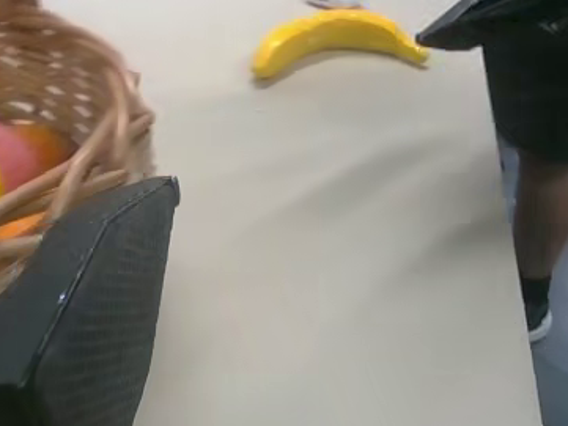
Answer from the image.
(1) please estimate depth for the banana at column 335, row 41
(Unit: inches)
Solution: 19.8 inches
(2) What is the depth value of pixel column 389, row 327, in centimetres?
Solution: 27.7 centimetres
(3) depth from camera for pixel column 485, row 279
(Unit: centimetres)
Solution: 30.7 centimetres
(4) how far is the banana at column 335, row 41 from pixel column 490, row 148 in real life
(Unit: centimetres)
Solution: 16.3 centimetres
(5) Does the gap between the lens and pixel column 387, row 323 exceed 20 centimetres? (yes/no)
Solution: yes
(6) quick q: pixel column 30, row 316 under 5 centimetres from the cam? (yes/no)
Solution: no
